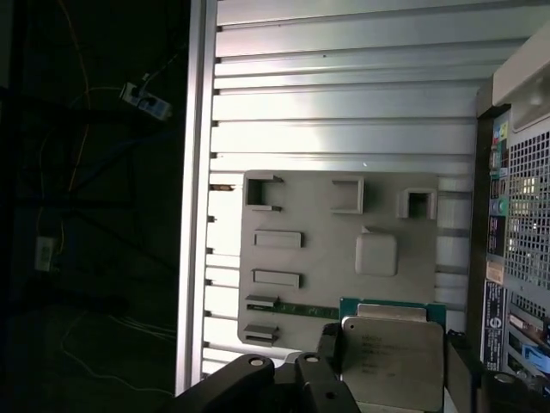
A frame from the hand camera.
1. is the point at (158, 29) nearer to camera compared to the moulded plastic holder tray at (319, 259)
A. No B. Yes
A.
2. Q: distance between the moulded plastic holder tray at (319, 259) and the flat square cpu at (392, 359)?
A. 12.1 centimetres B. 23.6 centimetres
B.
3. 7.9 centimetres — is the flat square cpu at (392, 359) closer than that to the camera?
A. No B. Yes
A.
